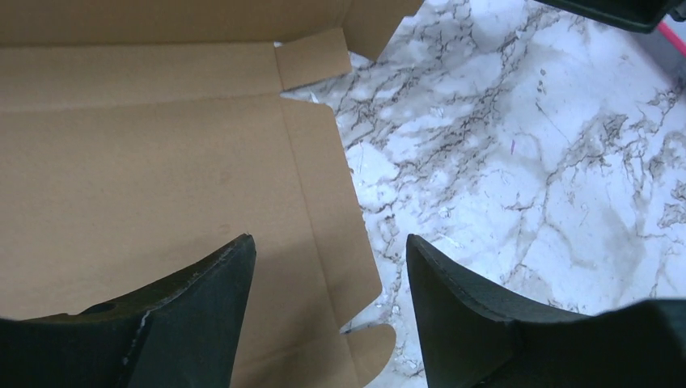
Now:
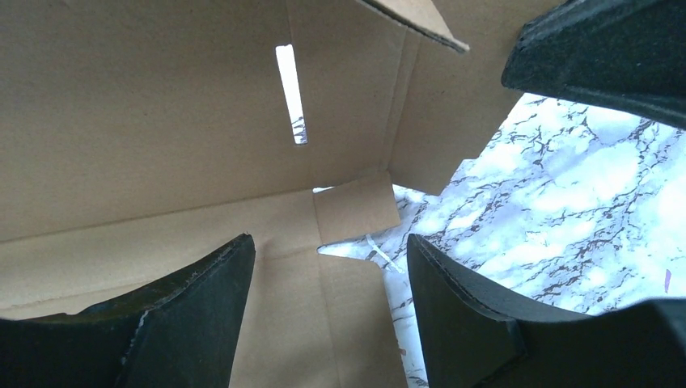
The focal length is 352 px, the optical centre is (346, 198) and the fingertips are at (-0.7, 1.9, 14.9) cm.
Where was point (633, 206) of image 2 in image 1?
[496, 97]
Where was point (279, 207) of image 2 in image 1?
[244, 54]
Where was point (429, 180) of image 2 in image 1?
[370, 40]
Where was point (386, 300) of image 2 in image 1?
[338, 136]
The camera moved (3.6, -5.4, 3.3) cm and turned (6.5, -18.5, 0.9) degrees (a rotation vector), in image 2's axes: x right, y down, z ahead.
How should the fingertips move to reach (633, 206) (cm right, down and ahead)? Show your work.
Match in image 1: (496, 97)
Lens distortion: small
Corrected for the turn = (496, 97) rotated by (-6.5, 18.5, -0.9) degrees = (649, 118)
Shift in y = 118 - 206 = -88 px
Pixels from centre = 118 - 198 = -80 px
Depth = (focal length * move down - pixels from centre * move ahead) / shift = (352 * (-5.4) - (-80) * 3.3) / (-88) = (-1900.8 - (-264)) / (-88) = -1636.8 / (-88) = 18.6 cm
Right of the camera ≈ 15.4 cm
Down from the camera ≈ 0.5 cm
From the fingertips = (right, down, depth) - fingertips = (15.4, 0.5, 18.6) - (-0.7, 1.9, 14.9) = (16.1, -1.4, 3.7) cm
Between the fingers? no
